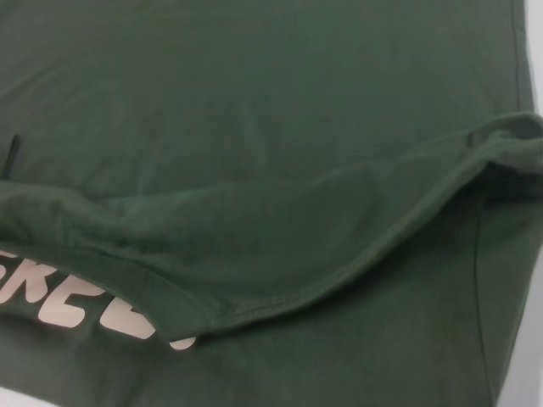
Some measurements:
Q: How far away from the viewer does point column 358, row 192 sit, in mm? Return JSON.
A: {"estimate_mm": 291}
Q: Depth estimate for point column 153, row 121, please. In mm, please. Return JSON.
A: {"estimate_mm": 379}
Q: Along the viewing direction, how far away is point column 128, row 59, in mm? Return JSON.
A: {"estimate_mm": 444}
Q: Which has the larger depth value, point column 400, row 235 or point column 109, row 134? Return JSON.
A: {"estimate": "point column 109, row 134"}
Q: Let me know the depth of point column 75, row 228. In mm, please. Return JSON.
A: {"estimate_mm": 323}
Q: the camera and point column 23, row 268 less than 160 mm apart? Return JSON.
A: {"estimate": false}
